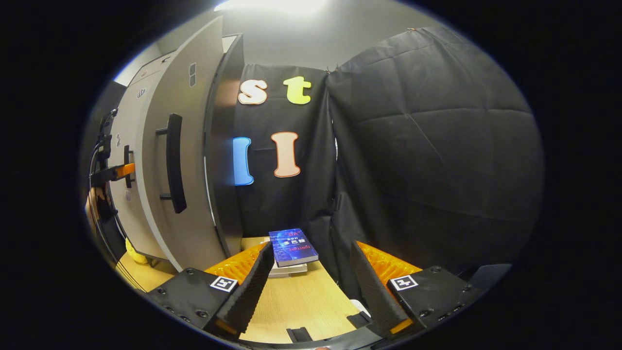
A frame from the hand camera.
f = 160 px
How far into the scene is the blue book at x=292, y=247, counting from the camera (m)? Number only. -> 0.604
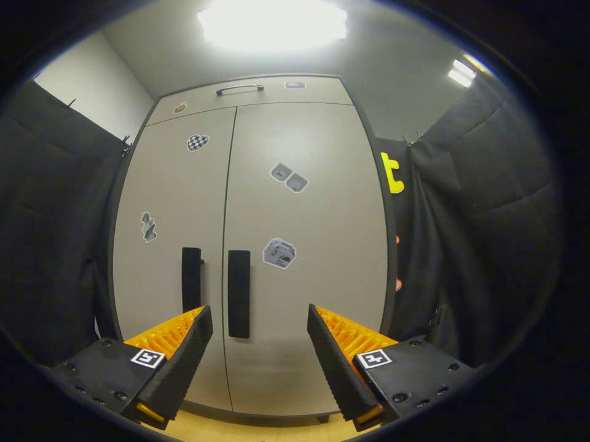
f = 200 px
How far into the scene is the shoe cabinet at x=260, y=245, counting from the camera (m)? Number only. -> 0.284
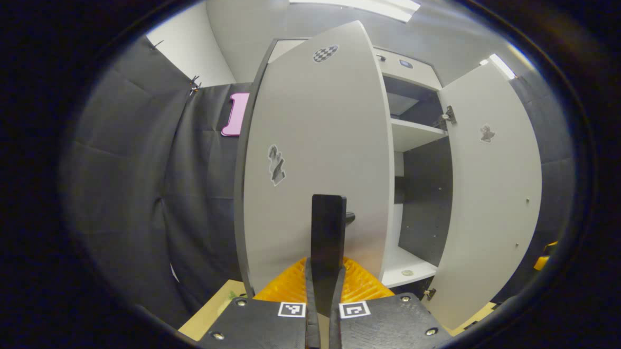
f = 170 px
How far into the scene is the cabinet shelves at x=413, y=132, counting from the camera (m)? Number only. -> 0.390
